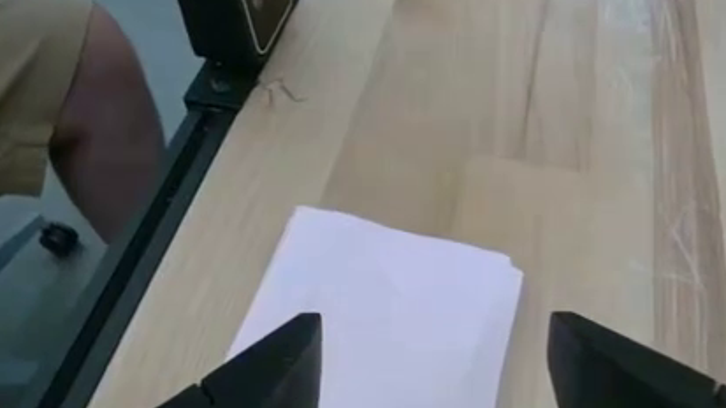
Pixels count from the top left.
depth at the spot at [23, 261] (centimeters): 106
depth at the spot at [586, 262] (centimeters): 19
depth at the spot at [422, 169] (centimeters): 21
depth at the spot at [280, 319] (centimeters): 16
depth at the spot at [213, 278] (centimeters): 18
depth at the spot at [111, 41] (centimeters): 58
